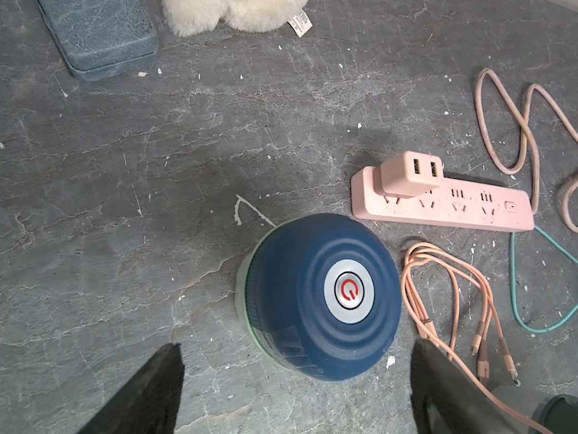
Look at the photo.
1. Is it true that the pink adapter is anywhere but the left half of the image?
yes
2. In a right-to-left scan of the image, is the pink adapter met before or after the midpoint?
before
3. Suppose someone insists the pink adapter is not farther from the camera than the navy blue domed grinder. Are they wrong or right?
wrong
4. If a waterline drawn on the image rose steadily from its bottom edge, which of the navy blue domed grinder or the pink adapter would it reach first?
the navy blue domed grinder
